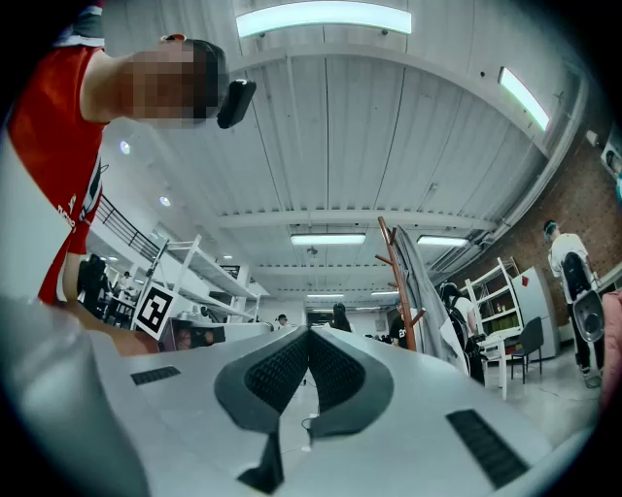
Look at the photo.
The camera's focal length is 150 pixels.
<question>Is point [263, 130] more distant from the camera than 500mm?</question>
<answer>Yes</answer>
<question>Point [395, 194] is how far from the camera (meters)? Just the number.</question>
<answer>1.770</answer>
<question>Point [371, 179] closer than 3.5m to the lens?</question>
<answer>Yes</answer>
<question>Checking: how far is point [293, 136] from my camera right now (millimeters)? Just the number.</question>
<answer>1201</answer>
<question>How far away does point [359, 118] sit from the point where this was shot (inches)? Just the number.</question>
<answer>41.4</answer>
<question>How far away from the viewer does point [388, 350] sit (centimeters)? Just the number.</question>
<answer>6.7</answer>
